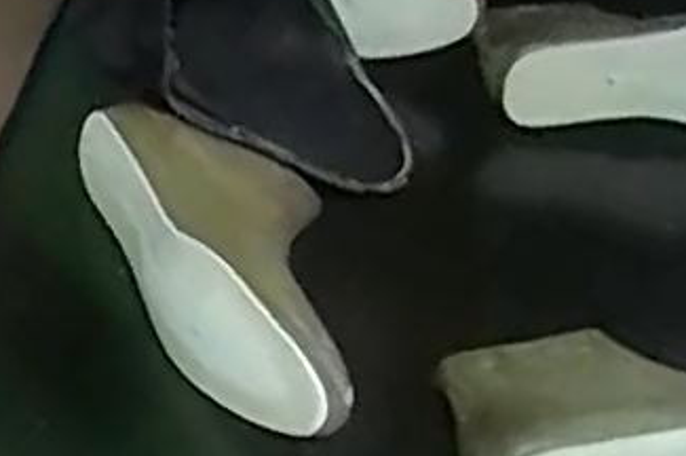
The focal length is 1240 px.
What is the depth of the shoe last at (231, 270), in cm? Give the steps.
Endpoints: (148, 107), (309, 438)
Real size ~ 22.3 cm
Apparent size = sqrt((309 - 148)**2 + (438 - 107)**2) = 368 px
Distance = focal length * real size / apparent size = 1240 * 22.3 / 368 = 75.1 cm
